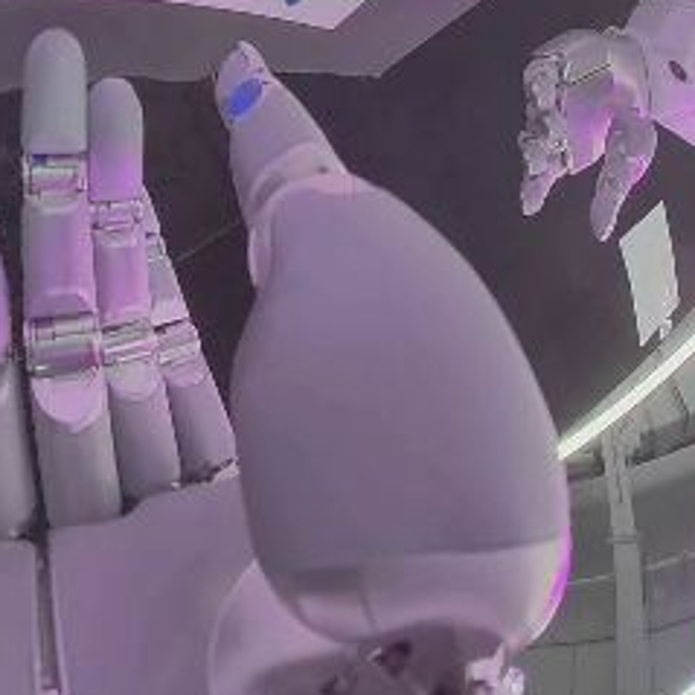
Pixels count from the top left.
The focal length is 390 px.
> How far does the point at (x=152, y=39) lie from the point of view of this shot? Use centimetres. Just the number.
18.1
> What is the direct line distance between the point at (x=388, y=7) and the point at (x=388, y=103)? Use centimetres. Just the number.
59.7
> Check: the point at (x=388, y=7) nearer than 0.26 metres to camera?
Nope
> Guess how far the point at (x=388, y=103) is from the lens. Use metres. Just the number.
0.941
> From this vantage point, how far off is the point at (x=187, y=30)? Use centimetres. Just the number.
19.8
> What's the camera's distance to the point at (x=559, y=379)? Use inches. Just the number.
46.2
